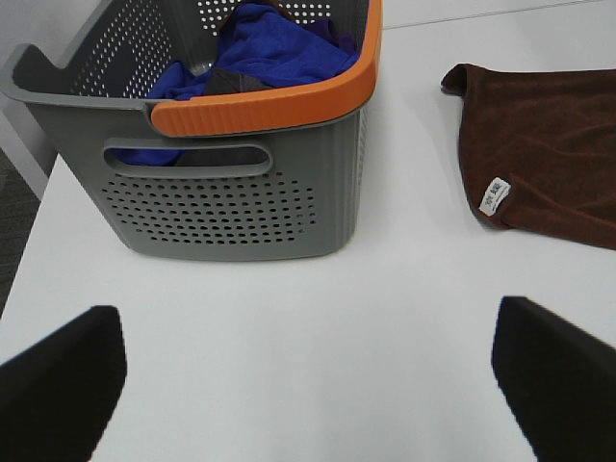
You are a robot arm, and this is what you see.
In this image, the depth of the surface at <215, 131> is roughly 30.1cm.
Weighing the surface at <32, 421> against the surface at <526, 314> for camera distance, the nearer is the surface at <32, 421>.
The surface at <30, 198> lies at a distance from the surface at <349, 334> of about 147.9cm.
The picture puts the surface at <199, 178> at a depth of 34.6cm.
